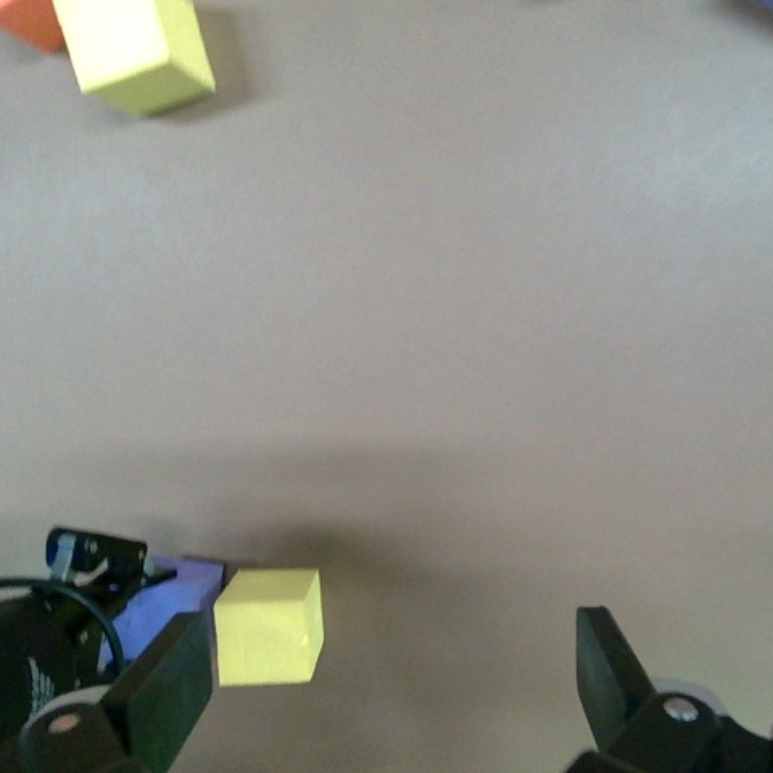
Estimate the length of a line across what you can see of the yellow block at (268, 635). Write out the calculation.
Actual size ≈ 8.0 cm
Edges: (266, 571), (271, 684)
Apparent size = sqrt((271 - 266)^2 + (684 - 571)^2) = 113 px
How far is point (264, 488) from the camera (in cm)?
47.2
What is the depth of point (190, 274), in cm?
45.7
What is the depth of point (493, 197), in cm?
41.8
